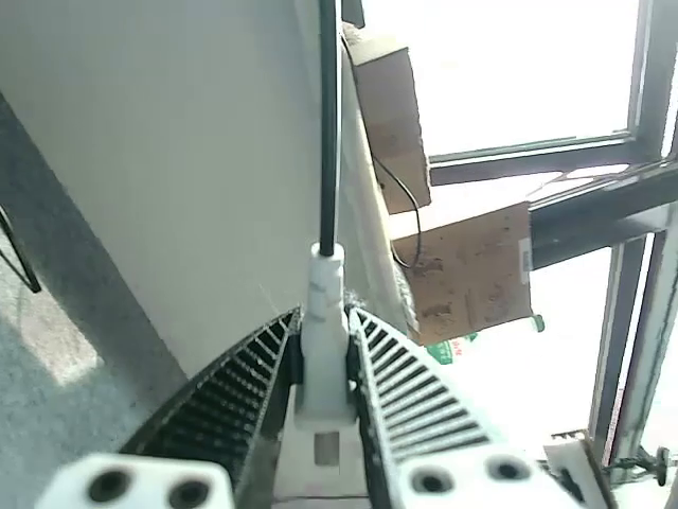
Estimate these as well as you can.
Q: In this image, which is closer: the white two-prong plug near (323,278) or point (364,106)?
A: That's the white two-prong plug near (323,278).
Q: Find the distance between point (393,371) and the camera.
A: Approximately 10.4 cm.
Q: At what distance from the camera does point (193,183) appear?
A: It's roughly 43.3 cm from the lens.
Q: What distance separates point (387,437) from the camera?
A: 8.4 cm.
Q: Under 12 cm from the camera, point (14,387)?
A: Nope
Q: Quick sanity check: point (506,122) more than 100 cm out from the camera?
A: Nope
